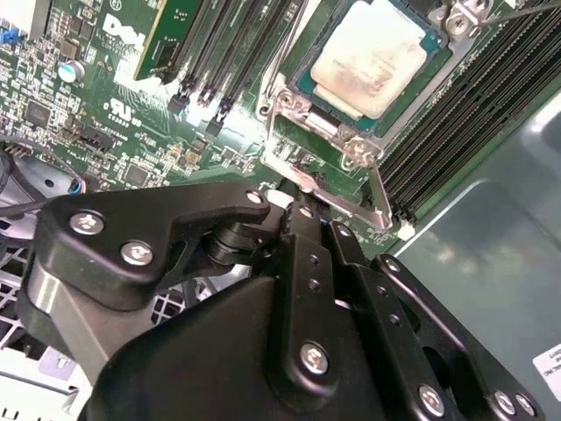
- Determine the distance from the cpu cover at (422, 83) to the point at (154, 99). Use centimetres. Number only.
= 13.5
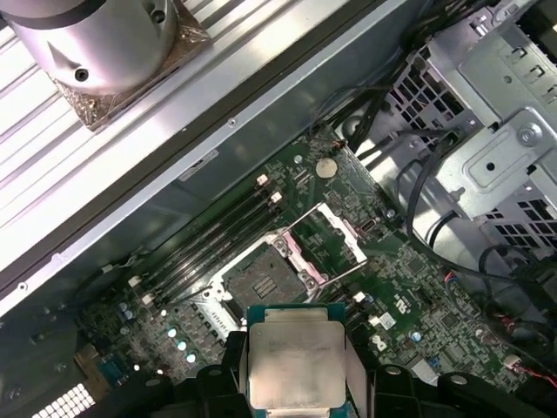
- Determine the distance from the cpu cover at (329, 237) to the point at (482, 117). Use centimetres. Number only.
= 15.5
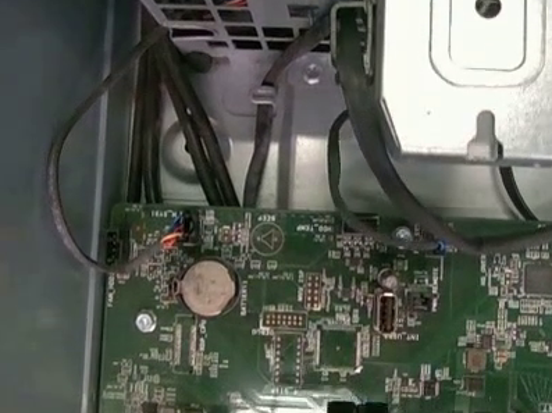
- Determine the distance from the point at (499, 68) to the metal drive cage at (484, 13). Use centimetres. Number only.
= 1.4
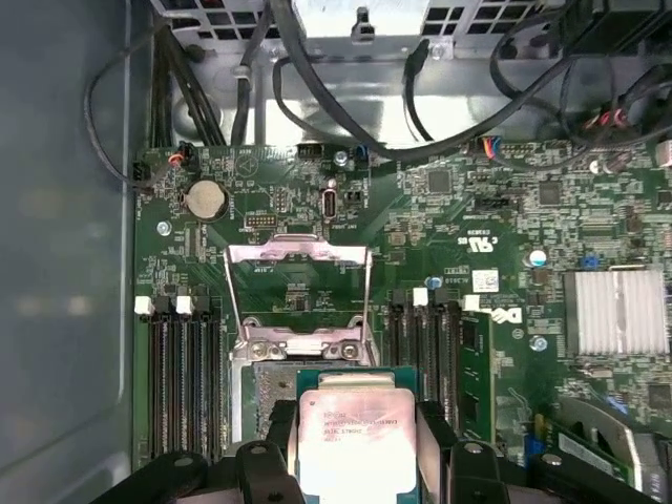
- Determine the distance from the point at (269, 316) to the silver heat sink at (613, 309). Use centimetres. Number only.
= 17.3
